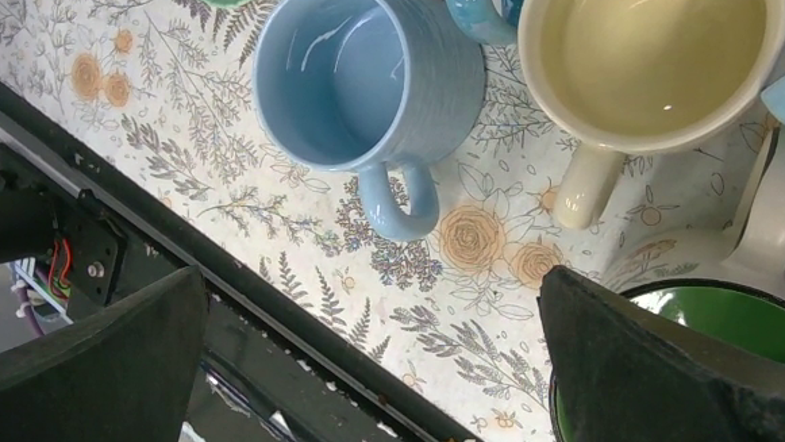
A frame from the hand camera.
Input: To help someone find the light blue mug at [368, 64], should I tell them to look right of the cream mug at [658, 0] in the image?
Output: no
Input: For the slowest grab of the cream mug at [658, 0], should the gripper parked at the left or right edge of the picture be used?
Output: left
